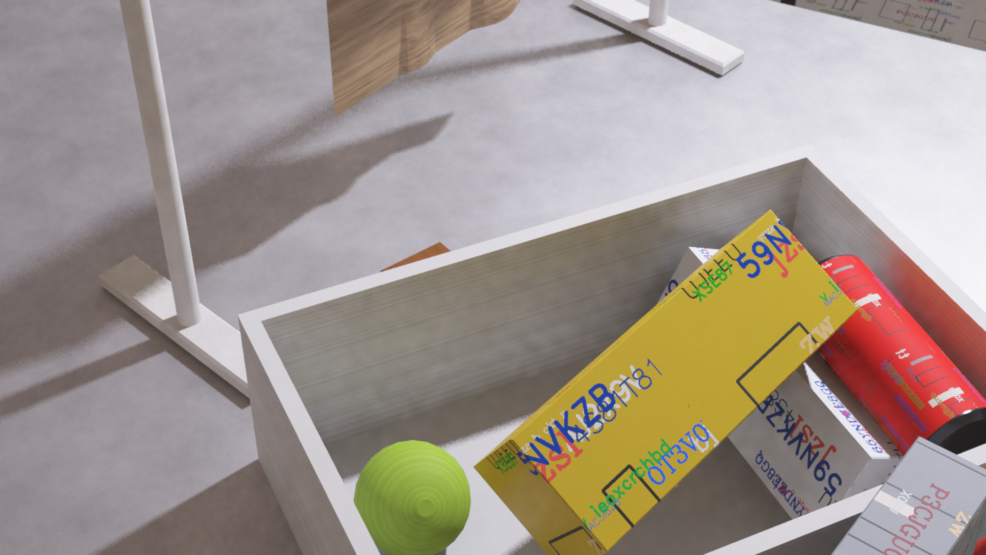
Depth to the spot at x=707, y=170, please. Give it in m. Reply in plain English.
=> 1.116 m, roughly.
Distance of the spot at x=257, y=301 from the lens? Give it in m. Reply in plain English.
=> 1.004 m, roughly.
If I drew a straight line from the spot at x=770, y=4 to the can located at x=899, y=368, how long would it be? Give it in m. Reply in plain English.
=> I get 0.572 m.
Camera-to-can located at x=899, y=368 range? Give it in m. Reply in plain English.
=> Around 0.801 m.
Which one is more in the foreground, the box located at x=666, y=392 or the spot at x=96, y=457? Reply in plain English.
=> The nearer one is the box located at x=666, y=392.
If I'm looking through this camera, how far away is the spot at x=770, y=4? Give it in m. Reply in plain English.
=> Estimated at 1.294 m.
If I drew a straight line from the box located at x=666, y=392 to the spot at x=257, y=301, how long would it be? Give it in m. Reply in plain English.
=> Somewhere around 0.358 m.
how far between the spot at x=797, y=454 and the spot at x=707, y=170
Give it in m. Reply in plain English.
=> Roughly 0.340 m.
